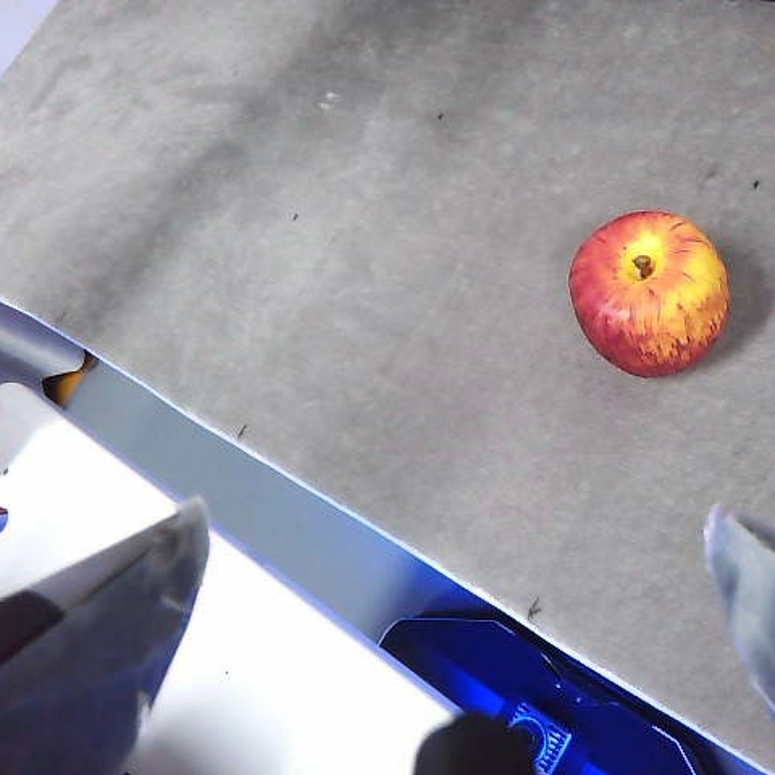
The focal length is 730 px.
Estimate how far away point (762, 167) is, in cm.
38.6
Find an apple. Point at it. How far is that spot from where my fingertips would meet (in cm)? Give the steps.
Where the fingertips would meet: at (462, 525), depth: about 13.4 cm
Apple: at (649, 293), depth: about 31.4 cm
Ahead = object depth - fingertip depth = 31.4 - 13.4 = 18.0 cm
Right of the fingertips: about 8.0 cm
Down from the fingertips: about -6.6 cm
Total distance = sqrt(ahead^2 + right^2 + down^2) = sqrt(18.0^2 + 8.0^2 + (-6.6)^2) = 20.8 cm
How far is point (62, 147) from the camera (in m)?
0.66
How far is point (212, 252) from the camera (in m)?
0.53
